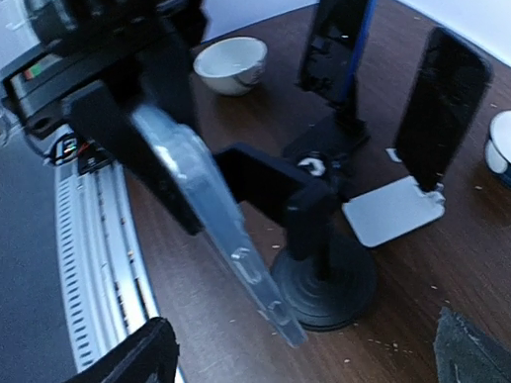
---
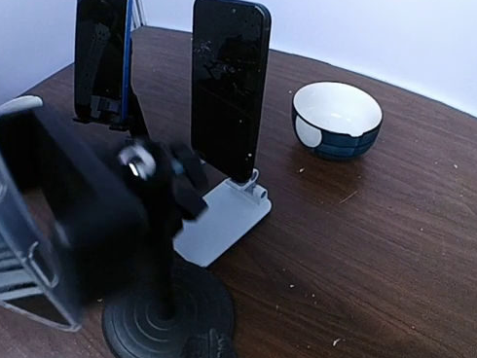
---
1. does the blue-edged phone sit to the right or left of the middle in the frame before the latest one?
right
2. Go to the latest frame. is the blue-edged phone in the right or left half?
left
